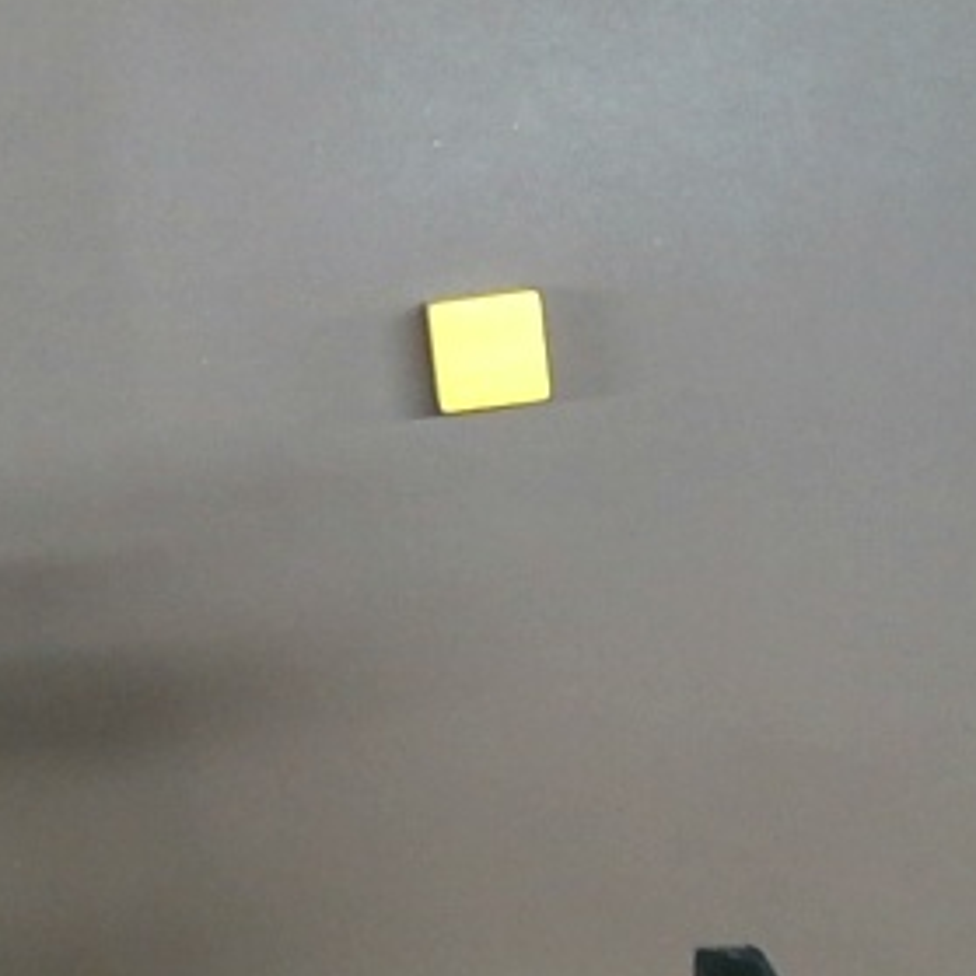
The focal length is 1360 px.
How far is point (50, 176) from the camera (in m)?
0.648
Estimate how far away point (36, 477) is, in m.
0.673
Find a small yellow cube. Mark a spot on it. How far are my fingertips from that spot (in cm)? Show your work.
Where the fingertips would meet: at (297, 974), depth ≈ 16.4 cm
Small yellow cube: at (488, 351), depth ≈ 63.2 cm
Forward = object depth - fingertip depth = 63.2 - 16.4 = 46.8 cm
Right of the fingertips ≈ 5.8 cm
Down from the fingertips ≈ -12.0 cm
Total distance = √(forward² + right² + down²) = √(46.8² + 5.8² + (-12.0)²) = 48.7 cm
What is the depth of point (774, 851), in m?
0.701
